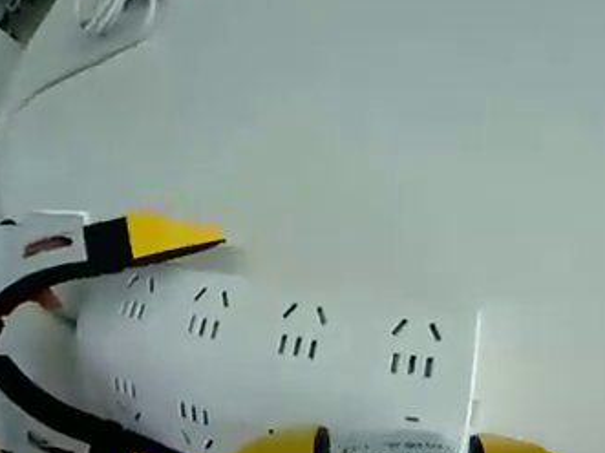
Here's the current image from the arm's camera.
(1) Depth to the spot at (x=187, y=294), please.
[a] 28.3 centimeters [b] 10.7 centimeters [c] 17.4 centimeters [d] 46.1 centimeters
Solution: c
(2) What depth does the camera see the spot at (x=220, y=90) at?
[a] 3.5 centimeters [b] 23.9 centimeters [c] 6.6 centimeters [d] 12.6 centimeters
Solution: b
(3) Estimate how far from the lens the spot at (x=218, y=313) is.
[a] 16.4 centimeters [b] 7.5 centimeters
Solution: a
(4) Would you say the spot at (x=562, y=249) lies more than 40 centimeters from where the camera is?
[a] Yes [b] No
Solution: b
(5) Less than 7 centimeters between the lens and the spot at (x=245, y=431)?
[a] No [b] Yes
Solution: a
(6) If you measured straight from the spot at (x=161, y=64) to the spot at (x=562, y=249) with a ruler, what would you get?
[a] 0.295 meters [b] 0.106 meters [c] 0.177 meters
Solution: a
